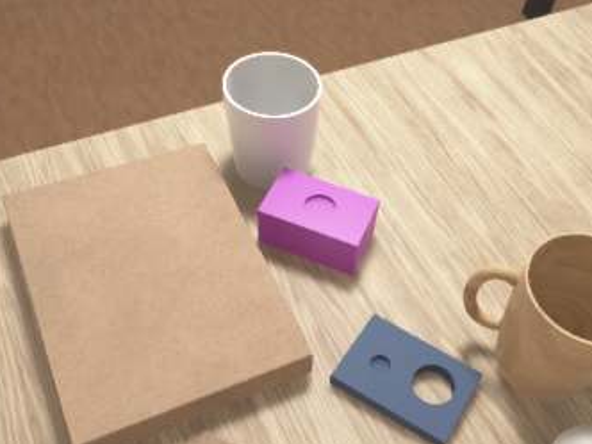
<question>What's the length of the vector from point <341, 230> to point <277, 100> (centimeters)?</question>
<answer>15 cm.</answer>
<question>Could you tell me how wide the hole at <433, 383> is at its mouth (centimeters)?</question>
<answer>3 cm.</answer>
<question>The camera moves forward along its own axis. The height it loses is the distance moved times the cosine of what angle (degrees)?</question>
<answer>39°.</answer>
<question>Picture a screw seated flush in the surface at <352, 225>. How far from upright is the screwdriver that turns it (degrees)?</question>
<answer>0°.</answer>
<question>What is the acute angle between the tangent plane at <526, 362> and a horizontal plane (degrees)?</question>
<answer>85°.</answer>
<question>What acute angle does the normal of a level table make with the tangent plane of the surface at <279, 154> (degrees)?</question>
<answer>3°.</answer>
